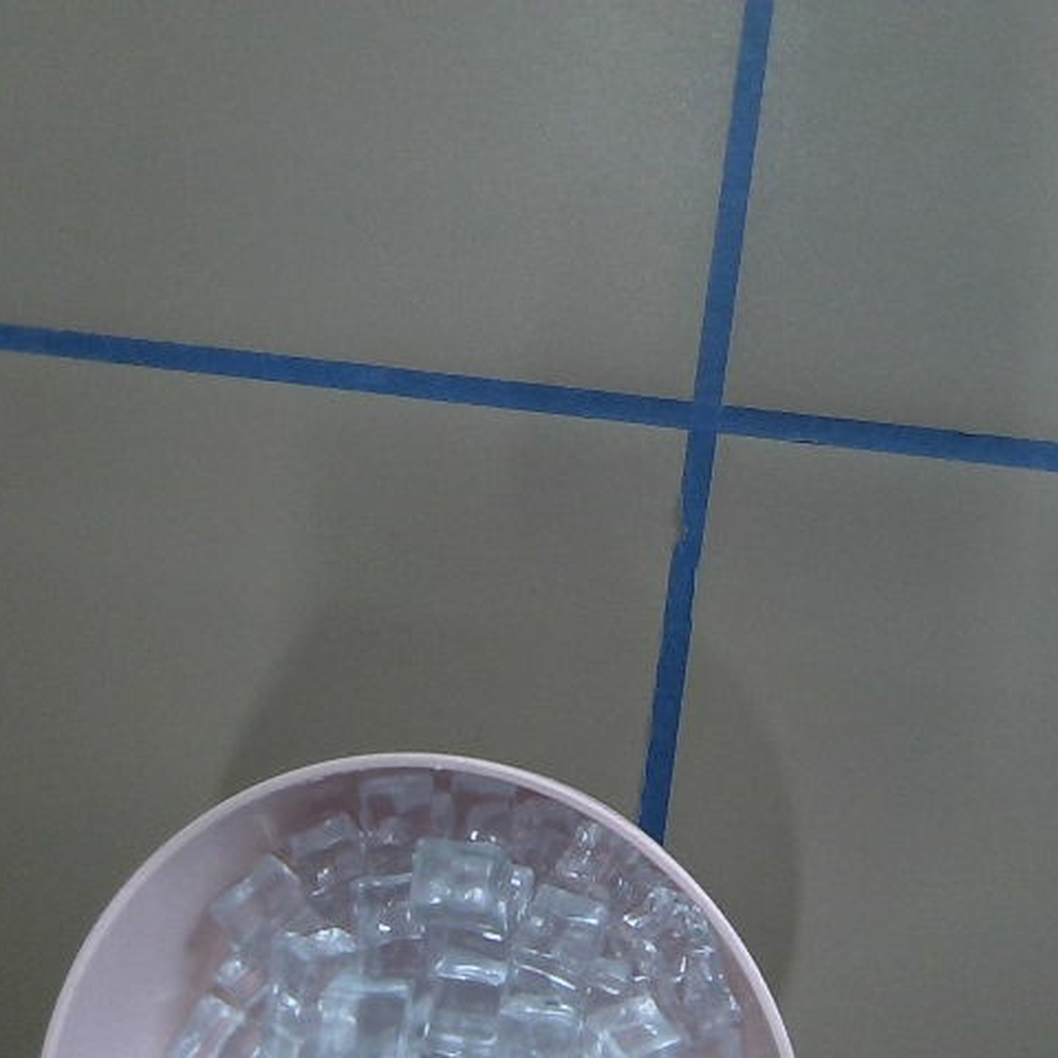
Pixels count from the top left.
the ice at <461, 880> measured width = 2.7 centimeters
